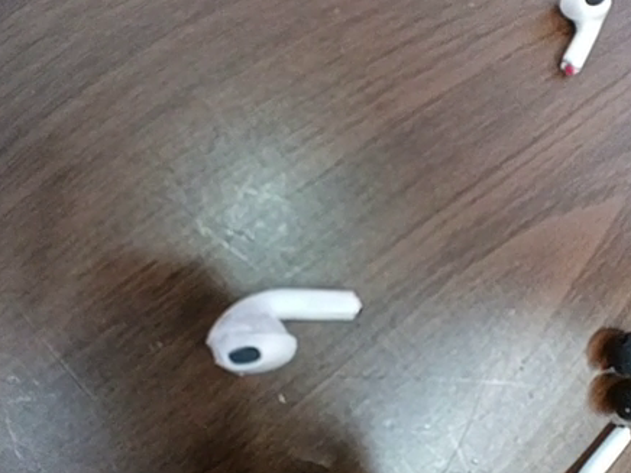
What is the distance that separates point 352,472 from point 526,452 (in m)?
0.049

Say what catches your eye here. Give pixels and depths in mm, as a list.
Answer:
- white earbud [269, 330]: 89 mm

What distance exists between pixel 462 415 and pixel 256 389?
0.051 metres

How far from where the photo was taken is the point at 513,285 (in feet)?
0.382

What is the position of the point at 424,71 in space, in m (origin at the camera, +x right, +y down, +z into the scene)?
(0.027, -0.042, 0.117)

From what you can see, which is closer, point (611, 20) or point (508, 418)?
point (508, 418)

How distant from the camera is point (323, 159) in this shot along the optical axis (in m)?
0.109

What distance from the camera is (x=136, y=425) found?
9.5cm

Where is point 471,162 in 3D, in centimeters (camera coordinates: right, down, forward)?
(3.9, -1.9, 11.7)

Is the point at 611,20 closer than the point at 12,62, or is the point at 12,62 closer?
the point at 12,62

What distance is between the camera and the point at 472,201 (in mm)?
116

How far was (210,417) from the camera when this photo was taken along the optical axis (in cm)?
9.8

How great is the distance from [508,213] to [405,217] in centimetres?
2.9

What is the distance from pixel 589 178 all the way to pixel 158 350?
123 millimetres

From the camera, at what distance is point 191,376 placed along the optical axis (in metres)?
0.099

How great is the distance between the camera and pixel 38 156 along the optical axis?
3.79 inches

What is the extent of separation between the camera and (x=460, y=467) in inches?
4.27
